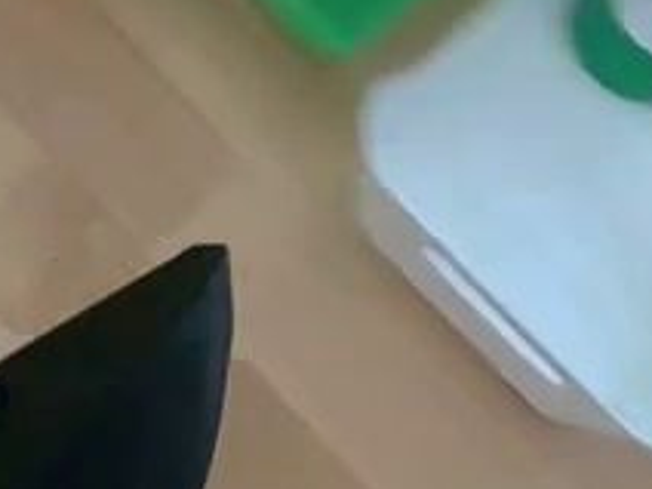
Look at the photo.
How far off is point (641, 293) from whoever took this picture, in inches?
Roughly 14.2 in.
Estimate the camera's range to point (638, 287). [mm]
Roughly 362 mm.
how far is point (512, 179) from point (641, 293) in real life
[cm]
Roughly 6.3 cm.
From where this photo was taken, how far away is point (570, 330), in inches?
Roughly 14.0 in.
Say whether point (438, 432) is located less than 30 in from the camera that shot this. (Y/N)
Y.
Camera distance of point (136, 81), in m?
Roughly 0.356 m.
